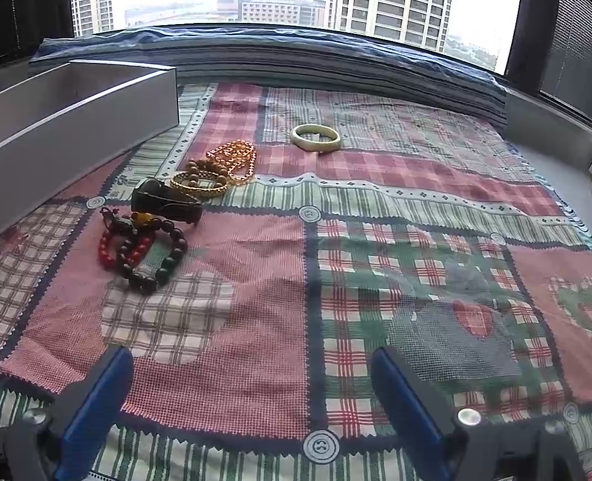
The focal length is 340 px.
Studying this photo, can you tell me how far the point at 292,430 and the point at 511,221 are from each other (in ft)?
1.32

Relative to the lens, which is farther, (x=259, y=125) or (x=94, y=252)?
(x=259, y=125)

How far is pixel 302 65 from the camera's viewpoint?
2.121 feet

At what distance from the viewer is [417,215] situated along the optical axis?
15.14 inches

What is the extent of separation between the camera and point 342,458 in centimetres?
17.9

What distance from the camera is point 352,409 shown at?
0.681 feet

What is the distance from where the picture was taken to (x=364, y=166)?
449mm

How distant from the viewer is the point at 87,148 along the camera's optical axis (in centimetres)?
35.9

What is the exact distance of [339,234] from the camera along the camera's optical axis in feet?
1.10

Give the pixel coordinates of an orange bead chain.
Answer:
(234, 156)

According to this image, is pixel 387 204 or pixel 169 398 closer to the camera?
pixel 169 398

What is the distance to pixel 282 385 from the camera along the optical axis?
215 millimetres

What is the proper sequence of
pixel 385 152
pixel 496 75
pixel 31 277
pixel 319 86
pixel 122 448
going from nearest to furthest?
1. pixel 122 448
2. pixel 31 277
3. pixel 385 152
4. pixel 319 86
5. pixel 496 75

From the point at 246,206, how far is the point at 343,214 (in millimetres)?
106

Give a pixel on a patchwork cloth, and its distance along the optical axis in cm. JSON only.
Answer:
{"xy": [420, 213], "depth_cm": 38.7}

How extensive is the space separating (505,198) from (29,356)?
612 mm

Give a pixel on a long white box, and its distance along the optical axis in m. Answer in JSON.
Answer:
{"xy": [37, 159], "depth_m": 0.296}

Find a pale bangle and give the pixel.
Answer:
[315,138]

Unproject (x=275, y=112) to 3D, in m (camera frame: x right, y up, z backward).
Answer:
(-0.032, 0.224, -0.560)

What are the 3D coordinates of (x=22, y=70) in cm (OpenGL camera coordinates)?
(-70.7, 47.4, -59.0)

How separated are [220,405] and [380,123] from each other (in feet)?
1.75
